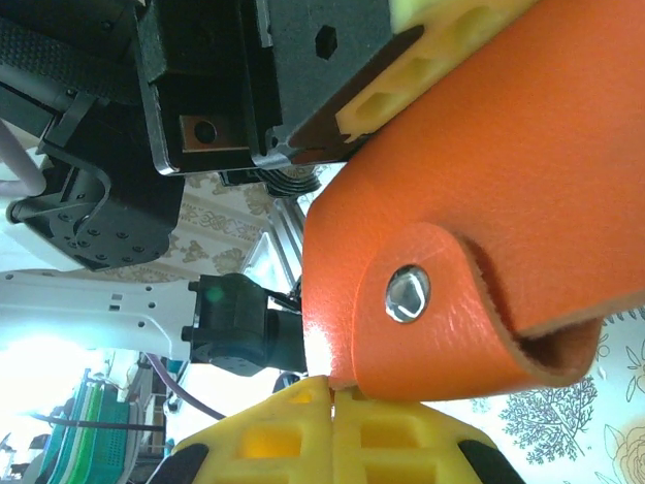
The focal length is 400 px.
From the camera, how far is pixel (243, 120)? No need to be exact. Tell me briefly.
11 centimeters or so.

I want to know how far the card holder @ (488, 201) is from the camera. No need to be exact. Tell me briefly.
About 6 centimeters from the camera.

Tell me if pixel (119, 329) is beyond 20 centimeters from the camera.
yes

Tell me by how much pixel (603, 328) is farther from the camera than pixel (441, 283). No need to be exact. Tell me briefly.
Approximately 16 centimeters.

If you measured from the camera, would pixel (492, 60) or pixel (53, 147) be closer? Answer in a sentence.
Pixel (492, 60) is nearer.

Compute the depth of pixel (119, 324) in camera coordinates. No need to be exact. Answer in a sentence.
The depth is 34 centimeters.

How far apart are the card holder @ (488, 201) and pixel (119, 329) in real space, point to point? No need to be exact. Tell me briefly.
Around 35 centimeters, point to point.

